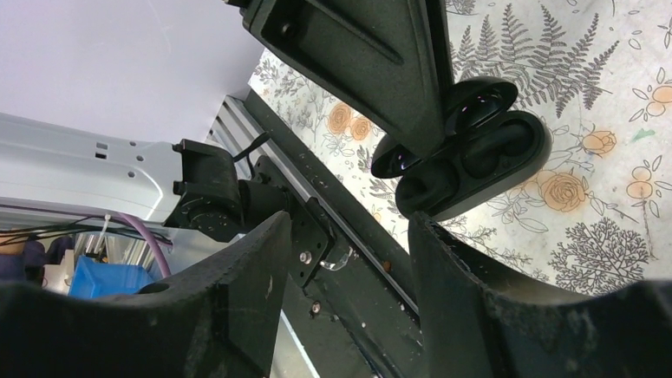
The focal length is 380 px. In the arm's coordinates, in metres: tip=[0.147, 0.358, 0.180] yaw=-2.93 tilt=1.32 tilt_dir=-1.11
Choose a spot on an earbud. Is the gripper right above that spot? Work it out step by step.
Earbud: at (430, 182)
Going straight down, the gripper lands at: (523, 257)
Error right in the picture ≈ 0.026 m (measured parallel to the ground, though from here the point appears left of the landing spot)
Error up in the picture ≈ 0.015 m
Picture right, in the arm's axes = (cos(yaw), sin(yaw)) = (cos(-2.93), sin(-2.93)) = (-0.978, -0.210)
Picture up, in the arm's axes = (-sin(yaw), cos(yaw)) = (0.210, -0.978)
Move = error right · picture right + error up · picture up = 0.026 · (-0.978, -0.210) + 0.015 · (0.210, -0.978) = (-0.022, -0.020) m
Goal = tip + move = (0.147, 0.358) + (-0.022, -0.020) = (0.125, 0.338) m
Length of the move = √((-0.022)² + (-0.020)²) = 0.030 m
Lined up (within 0.02 m)? 0.030 ≥ 0.02, so no
